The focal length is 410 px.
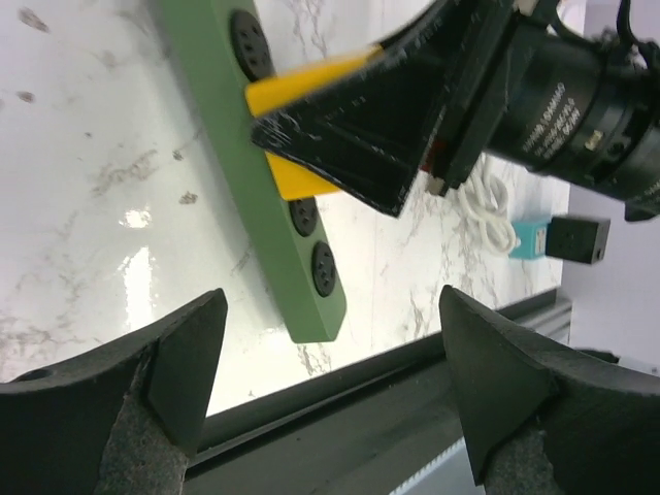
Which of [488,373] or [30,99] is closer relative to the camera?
[488,373]

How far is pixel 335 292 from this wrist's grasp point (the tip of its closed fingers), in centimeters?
12.2

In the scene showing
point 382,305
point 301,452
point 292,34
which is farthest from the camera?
point 382,305

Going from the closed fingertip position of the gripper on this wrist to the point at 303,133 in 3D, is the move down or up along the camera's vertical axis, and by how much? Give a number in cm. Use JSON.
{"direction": "up", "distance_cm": 7.1}

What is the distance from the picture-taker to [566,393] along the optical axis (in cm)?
6.8

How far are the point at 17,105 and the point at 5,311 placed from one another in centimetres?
9.3

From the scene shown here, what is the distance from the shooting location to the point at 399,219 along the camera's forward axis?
0.375 meters

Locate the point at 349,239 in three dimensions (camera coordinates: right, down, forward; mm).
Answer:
(11, -8, 332)

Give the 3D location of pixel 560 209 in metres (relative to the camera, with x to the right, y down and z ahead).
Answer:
(0.378, -0.066, 0.677)

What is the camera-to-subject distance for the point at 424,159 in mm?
159

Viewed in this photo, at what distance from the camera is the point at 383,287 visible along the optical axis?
37.0 centimetres

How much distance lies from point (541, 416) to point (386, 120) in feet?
0.406

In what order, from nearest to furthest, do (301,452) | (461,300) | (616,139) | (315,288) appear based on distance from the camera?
1. (461,300)
2. (616,139)
3. (315,288)
4. (301,452)

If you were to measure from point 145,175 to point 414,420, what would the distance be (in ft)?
1.156

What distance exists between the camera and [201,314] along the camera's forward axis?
4.84 inches

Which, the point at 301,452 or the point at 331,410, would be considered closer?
the point at 301,452

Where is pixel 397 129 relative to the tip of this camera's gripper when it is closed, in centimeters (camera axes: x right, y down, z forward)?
(2.7, -6.8, 1.6)

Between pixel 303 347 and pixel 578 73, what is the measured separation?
0.796 ft

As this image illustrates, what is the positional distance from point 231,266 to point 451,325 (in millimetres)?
164

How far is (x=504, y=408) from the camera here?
0.093 m

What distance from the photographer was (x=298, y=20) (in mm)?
275

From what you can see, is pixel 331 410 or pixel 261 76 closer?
pixel 261 76

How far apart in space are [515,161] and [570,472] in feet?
0.481

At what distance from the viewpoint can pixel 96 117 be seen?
0.652 ft

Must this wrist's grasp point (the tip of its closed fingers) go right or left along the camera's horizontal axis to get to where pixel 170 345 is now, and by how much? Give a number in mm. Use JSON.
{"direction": "left", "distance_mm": 40}

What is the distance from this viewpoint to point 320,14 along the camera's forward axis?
0.287 metres

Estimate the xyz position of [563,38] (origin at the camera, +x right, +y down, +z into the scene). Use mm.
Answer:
(92, -85, 162)
